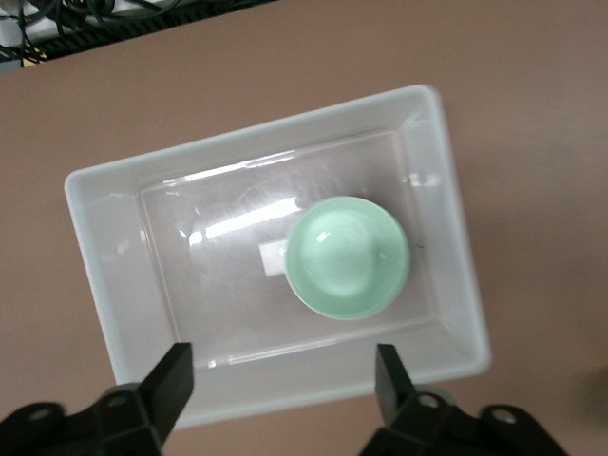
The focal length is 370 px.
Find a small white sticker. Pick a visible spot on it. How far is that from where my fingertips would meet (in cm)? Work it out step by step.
Where the fingertips would meet: pixel (283, 371), depth ≈ 16.4 cm
Small white sticker: pixel (273, 257), depth ≈ 40.8 cm
Ahead = object depth - fingertip depth = 40.8 - 16.4 = 24.4 cm
Right of the fingertips ≈ -2.7 cm
Down from the fingertips ≈ -3.4 cm
Straight-line distance = sqrt(ahead^2 + right^2 + down^2) = sqrt(24.4^2 + (-2.7)^2 + (-3.4)^2) = 24.8 cm
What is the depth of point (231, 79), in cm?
39.6
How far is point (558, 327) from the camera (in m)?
0.394
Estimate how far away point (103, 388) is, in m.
0.431
